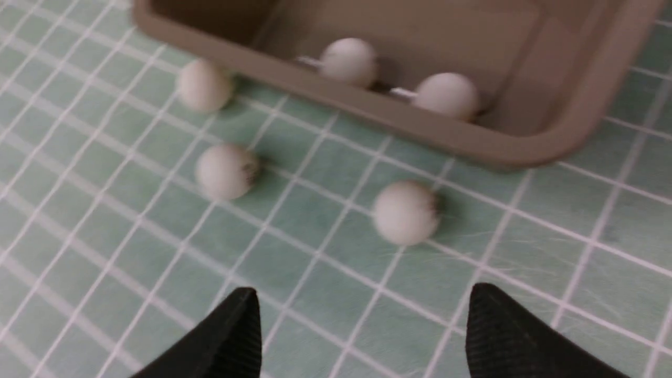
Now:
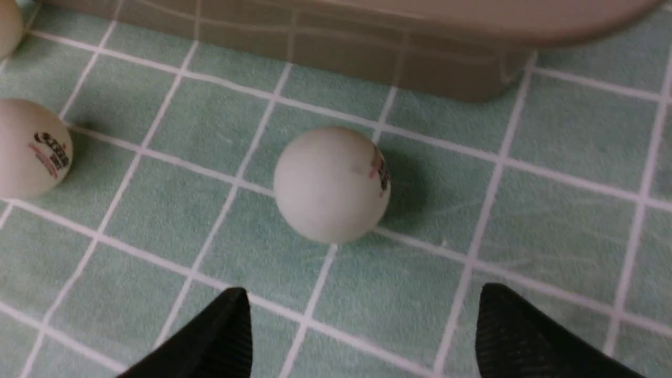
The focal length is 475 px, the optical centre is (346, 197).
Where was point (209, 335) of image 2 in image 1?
on the gripper
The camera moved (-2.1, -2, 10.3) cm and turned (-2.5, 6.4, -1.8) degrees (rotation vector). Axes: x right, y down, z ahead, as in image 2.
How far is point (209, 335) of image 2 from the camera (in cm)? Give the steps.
Match in image 1: it moves with the camera, so can't triangulate
Depth by eye: about 9.1 cm
